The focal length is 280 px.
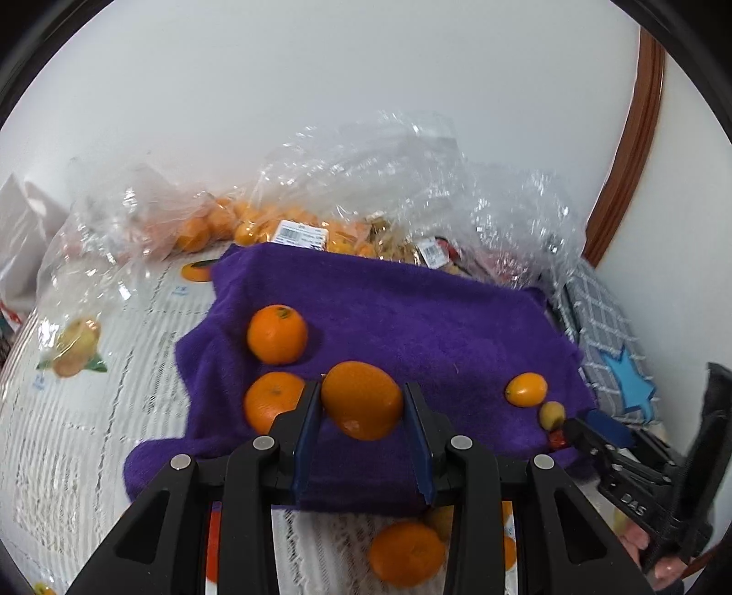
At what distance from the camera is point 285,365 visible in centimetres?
19.6

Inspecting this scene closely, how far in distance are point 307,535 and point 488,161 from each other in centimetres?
51.7

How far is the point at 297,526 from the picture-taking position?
122 mm

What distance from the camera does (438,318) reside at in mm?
282

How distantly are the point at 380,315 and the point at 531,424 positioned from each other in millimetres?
176

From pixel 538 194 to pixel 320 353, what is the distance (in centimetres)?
28.7

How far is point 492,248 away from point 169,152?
46.9 cm

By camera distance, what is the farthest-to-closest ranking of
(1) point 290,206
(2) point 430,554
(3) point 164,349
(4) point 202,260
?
(1) point 290,206, (4) point 202,260, (3) point 164,349, (2) point 430,554

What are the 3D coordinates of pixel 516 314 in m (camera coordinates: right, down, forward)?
(0.188, -0.004, 0.304)

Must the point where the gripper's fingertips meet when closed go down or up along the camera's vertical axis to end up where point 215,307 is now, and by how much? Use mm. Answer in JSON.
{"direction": "up", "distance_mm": 42}

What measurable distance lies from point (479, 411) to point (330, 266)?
0.185 m

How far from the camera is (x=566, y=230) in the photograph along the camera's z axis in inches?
11.34

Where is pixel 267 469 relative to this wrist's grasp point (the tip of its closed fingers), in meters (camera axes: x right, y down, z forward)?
(-0.027, 0.008, -0.062)

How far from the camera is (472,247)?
1.095ft

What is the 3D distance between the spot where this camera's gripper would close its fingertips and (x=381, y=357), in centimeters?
9.6

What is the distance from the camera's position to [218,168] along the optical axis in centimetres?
30.2

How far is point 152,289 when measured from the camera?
0.215m

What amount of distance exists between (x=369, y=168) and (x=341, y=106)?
99 mm

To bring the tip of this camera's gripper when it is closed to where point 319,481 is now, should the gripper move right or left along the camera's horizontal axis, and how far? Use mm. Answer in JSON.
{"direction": "left", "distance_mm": 20}

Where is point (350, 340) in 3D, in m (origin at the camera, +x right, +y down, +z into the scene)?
(-0.009, 0.019, 0.232)

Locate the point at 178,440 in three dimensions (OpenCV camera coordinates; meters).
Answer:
(-0.087, 0.059, 0.104)

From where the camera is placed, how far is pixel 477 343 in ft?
0.884

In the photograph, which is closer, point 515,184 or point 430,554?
point 430,554

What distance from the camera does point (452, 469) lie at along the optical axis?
7.1cm

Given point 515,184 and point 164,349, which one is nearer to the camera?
point 164,349

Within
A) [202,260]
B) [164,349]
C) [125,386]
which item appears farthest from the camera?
[202,260]

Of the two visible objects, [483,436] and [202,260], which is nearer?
[483,436]
